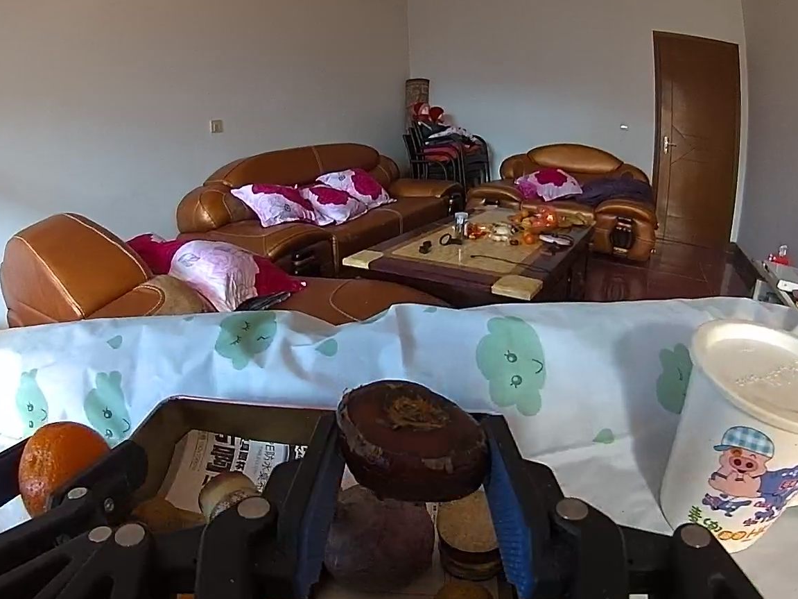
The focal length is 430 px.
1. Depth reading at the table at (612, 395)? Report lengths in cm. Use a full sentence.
The table at (612, 395) is at a depth of 24 centimeters.
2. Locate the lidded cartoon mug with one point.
(758, 443)
